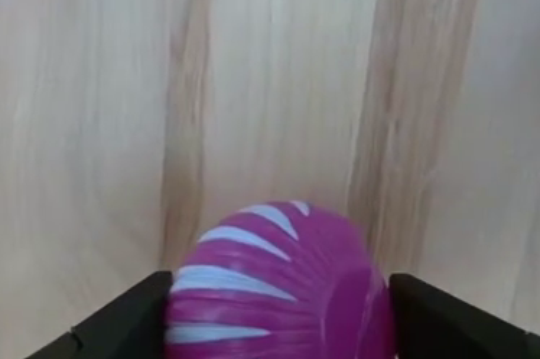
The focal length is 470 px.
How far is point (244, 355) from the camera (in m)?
0.080
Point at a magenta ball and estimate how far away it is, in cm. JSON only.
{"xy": [279, 315], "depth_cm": 8.1}
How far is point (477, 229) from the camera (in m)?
0.117
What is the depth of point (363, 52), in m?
0.109
